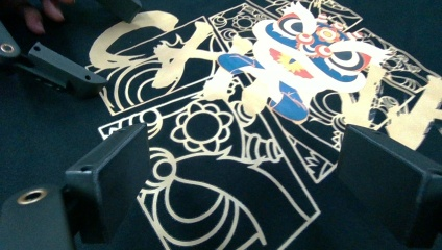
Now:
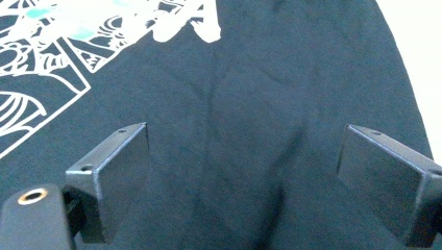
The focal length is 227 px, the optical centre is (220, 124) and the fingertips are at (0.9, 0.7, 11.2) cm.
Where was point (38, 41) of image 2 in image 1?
[239, 108]
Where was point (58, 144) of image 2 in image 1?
out of view
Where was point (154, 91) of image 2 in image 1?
out of view
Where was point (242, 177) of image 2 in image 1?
out of view
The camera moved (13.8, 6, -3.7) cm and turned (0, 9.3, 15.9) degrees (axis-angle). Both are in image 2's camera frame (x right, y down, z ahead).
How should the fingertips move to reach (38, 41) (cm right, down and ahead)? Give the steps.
Match in image 1: (239, 108)
Lens distortion: small
Corrected for the turn = (239, 108) rotated by (0, -9.3, -15.9) degrees = (197, 108)
Shift in x = 197 - 38 = 159 px
Pixels from centre = 197 - 220 = -23 px
Depth = (focal length · move right - pixels from centre · move ahead) / shift = (227 · 13.8 - (-23) · (-3.7)) / 159 = (3132.6 - 85.1) / 159 = 3047.5 / 159 = 19.2 cm
Right of the camera ≈ -15.6 cm
Down from the camera ≈ -7.1 cm
From the fingertips = (right, down, depth) - fingertips = (-15.6, -7.1, 19.2) - (0.9, 0.7, 11.2) = (-16.5, -7.8, 8.0) cm
Between the fingers? no
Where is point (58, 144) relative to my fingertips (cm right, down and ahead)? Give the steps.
Match in image 1: out of view, so can't triangulate
Estimated depth ≈ 14.1 cm
Right of the camera = (x - centre x) · depth / focal length = (58 - 220) · 14.1 / 227 = -10.1 cm
Down from the camera = (y - centre y) · depth / focal length = (144 - 124) · 14.1 / 227 = 1.2 cm
From the fingertips = (right, down, depth) - fingertips = (-10.1, 1.2, 14.1) - (0.9, 0.7, 11.2) = (-11.0, 0.5, 2.9) cm
Between the fingers? no
